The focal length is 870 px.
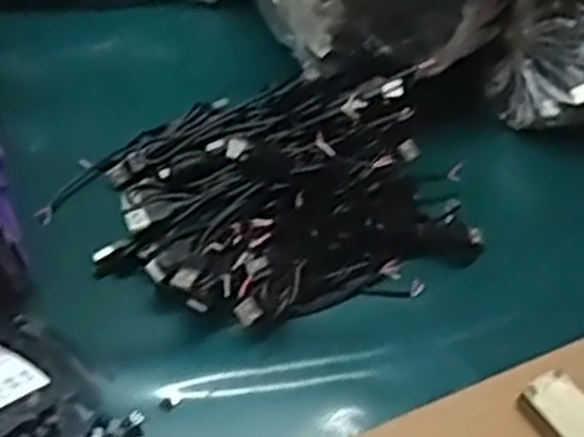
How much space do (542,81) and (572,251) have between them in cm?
12.7

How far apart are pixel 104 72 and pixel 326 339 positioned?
39.8 centimetres

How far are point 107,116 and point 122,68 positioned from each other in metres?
0.07

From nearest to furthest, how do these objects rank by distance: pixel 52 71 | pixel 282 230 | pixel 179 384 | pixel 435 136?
pixel 179 384 → pixel 282 230 → pixel 435 136 → pixel 52 71

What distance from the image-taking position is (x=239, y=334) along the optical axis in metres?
0.52

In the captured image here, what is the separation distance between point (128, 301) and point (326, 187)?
14.5cm

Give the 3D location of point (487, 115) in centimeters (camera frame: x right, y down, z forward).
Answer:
(14.7, -7.8, 65.9)

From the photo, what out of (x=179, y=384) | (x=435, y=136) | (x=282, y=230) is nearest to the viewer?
(x=179, y=384)

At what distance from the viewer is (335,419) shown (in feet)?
1.61

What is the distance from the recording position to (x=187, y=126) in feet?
1.93

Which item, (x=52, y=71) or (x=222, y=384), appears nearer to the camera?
(x=222, y=384)

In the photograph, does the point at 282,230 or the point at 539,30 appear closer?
the point at 282,230

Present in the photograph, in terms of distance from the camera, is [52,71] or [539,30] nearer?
[539,30]

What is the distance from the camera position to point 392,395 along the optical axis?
50.0 centimetres

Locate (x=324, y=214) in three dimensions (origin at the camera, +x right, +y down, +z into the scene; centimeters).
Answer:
(2.0, -0.2, 55.2)

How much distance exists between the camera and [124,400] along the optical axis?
0.48m

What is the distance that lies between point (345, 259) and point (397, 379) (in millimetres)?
82

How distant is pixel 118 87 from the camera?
818mm

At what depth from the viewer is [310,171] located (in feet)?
1.83

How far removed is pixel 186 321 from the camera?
51.9 centimetres

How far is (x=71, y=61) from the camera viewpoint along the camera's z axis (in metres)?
0.79

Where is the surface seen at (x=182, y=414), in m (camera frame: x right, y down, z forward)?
(-0.061, 0.109, 0.481)

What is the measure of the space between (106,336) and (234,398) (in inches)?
3.42
